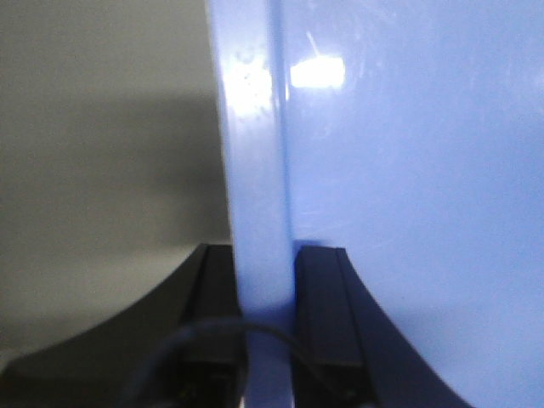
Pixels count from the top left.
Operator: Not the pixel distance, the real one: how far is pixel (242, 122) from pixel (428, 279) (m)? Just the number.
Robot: 0.10
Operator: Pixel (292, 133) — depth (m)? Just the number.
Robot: 0.13
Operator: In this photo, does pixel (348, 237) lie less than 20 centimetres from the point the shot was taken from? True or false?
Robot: true
